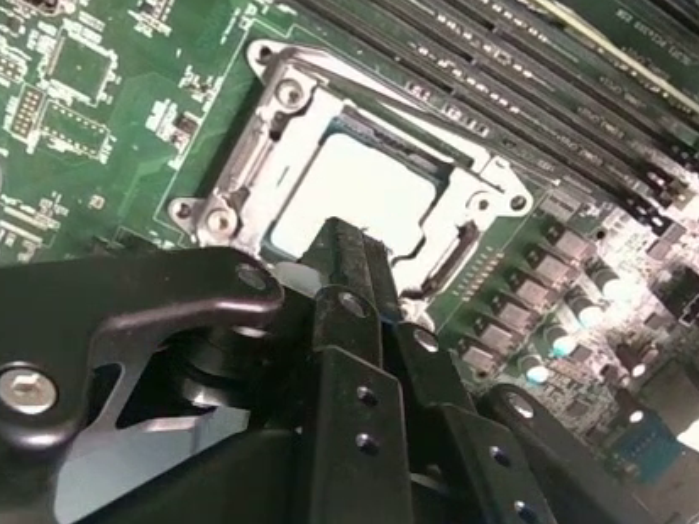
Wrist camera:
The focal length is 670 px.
I'm wondering how far the point at 44,278 is from the motherboard at 102,44.
13.6 centimetres.
How far away does the motherboard at 102,44 sit from the point where this was shot?
19.7 centimetres.
How far does the camera sit from the point at 27,127?
20.6 centimetres.
How far is the point at 359,193 from me, looking through this camera?
21.5 centimetres.
For this image, determine the depth of the point at 114,80.
20.1 centimetres.
Find the distance between the point at 621,315 and the camera.
25.2 centimetres.
